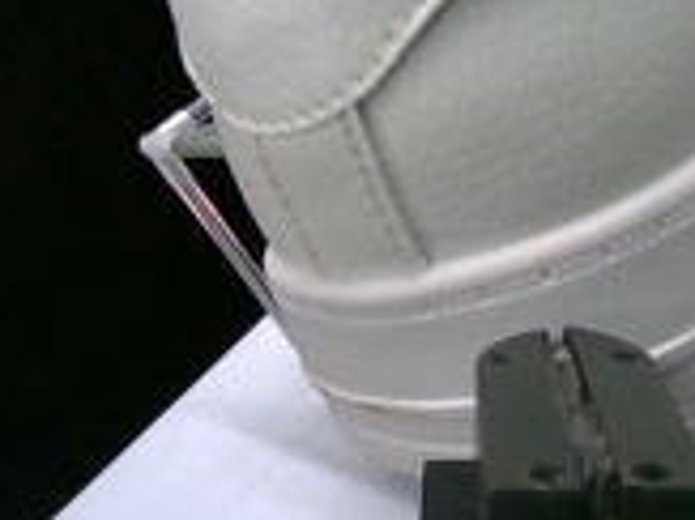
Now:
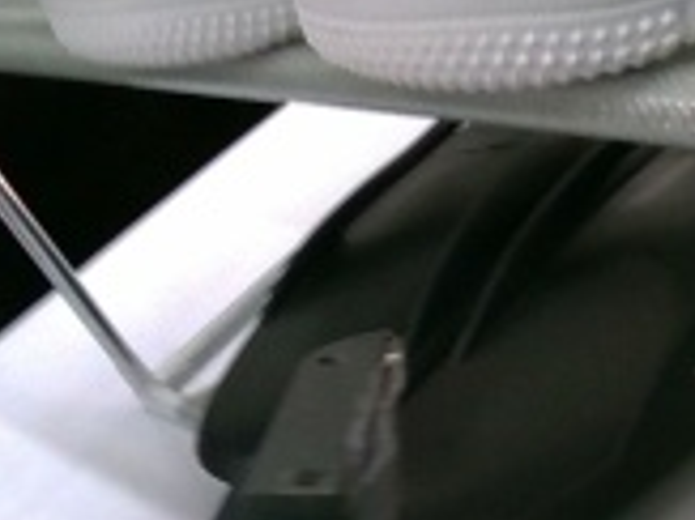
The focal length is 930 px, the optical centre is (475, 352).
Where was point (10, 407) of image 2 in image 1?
[229, 414]
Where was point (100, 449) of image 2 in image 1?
[302, 441]
